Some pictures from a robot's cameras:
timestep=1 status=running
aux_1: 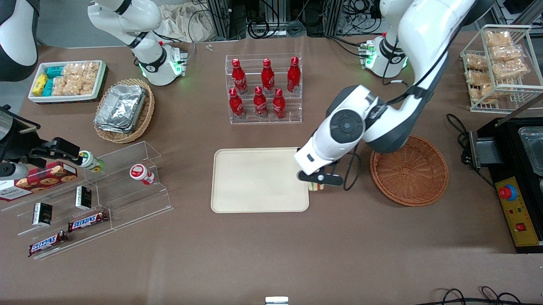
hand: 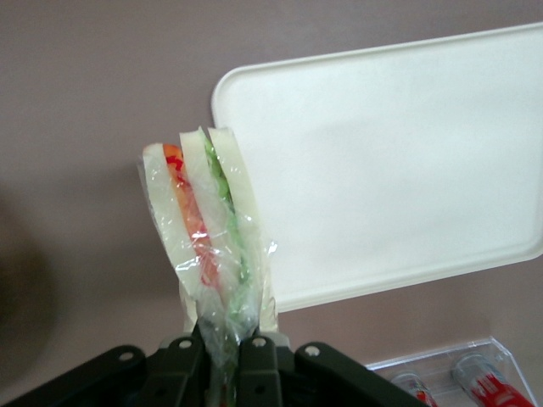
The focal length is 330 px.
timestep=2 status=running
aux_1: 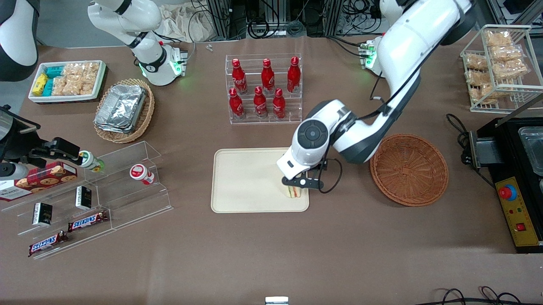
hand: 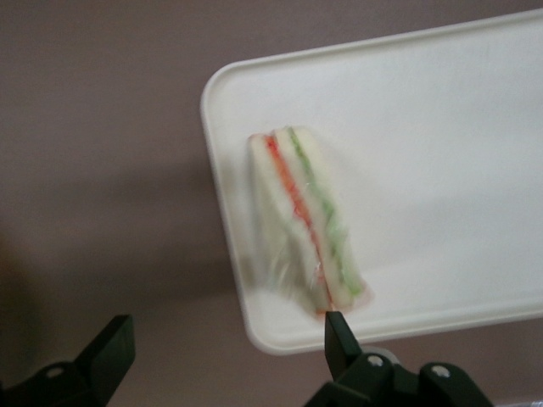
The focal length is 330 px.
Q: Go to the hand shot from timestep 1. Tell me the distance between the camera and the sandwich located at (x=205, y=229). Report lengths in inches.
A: It's roughly 5.2 inches from the lens.
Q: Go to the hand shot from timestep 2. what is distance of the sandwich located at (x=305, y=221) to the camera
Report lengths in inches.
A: 10.9 inches, roughly.
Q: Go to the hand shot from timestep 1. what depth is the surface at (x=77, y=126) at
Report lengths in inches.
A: 12.2 inches from the camera.
